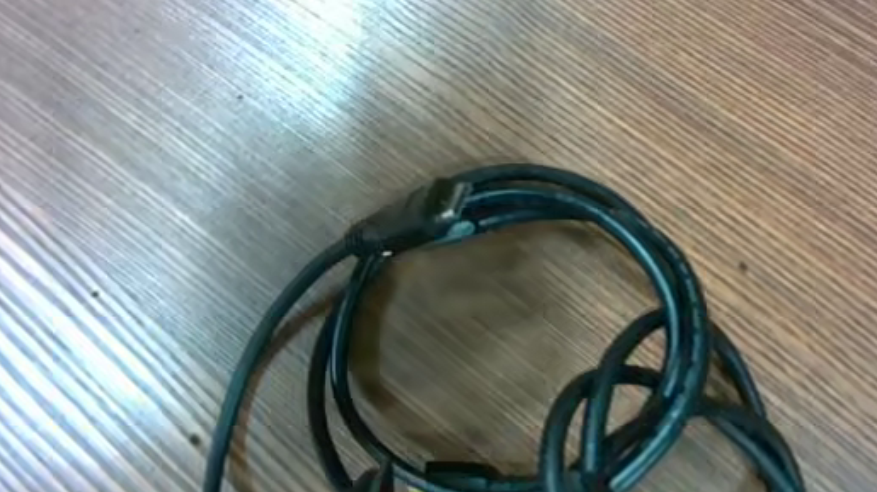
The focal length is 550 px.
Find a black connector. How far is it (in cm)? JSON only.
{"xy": [411, 222], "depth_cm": 17.9}
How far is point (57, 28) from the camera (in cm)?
21.7
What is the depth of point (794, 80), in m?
0.185
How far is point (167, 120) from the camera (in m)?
0.209
